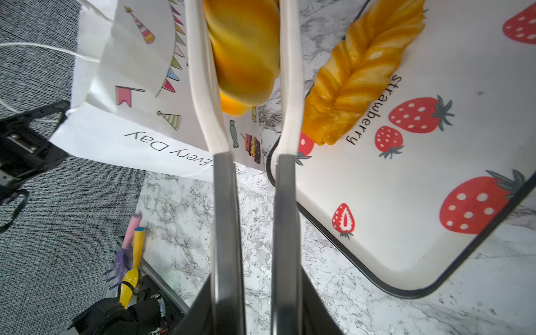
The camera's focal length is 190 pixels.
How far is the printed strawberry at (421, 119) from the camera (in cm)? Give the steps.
Physical size ≈ 4.5 cm
Endpoints: (419, 98), (423, 133)
Apparent size = √((423 - 419)² + (133 - 98)²) = 35 px
Distance = focal length · physical size / apparent size = 190 · 4.5 / 35 = 24.4 cm
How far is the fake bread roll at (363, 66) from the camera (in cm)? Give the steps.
Physical size ≈ 9.2 cm
Endpoints: (334, 47), (388, 83)
Apparent size = √((388 - 334)² + (83 - 47)²) = 65 px
Distance = focal length · physical size / apparent size = 190 · 9.2 / 65 = 26.9 cm
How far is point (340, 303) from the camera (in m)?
0.256
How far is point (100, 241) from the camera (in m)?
0.604
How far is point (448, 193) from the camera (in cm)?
21.6
